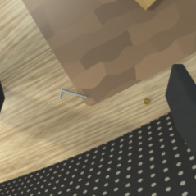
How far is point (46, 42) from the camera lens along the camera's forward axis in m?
0.41

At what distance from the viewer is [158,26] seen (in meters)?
0.37

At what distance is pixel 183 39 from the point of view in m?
0.38

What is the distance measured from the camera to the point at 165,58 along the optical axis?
1.284 feet

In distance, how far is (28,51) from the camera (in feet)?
1.38

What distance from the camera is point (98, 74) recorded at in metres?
0.42

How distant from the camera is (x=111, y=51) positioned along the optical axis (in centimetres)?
39.9

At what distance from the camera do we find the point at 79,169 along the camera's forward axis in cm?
105.4

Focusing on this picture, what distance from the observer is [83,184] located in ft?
3.06
